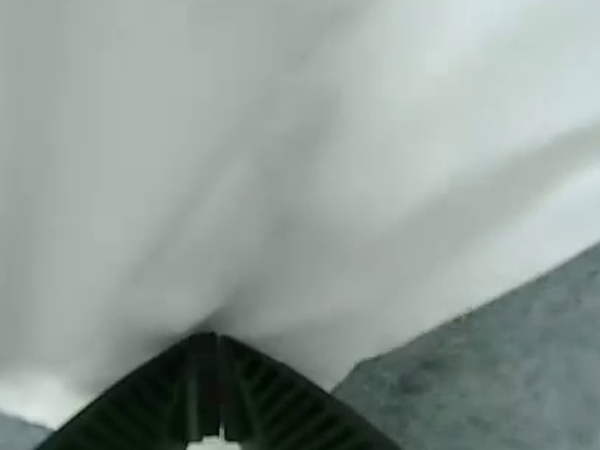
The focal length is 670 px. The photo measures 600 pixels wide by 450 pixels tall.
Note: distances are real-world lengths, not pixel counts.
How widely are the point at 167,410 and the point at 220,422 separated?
18 mm

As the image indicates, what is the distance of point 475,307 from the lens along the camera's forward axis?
0.14 m

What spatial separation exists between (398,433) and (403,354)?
0.03 metres

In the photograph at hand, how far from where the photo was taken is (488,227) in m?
0.12

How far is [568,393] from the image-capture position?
0.548ft

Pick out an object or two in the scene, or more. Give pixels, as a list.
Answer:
- white shirt [230,108]

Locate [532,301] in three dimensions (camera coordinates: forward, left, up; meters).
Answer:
(0.143, -0.048, -0.016)

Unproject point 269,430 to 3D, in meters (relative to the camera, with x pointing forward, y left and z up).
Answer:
(0.102, 0.005, -0.031)

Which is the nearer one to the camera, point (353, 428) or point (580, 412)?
point (353, 428)

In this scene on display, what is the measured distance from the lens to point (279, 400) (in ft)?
0.36

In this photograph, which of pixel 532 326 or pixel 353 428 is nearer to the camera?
pixel 353 428

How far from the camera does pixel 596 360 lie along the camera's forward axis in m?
0.16

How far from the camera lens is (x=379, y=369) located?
0.15 metres

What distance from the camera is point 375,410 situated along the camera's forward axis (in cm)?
16.3

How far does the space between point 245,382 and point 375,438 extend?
0.084 ft

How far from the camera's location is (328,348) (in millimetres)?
136
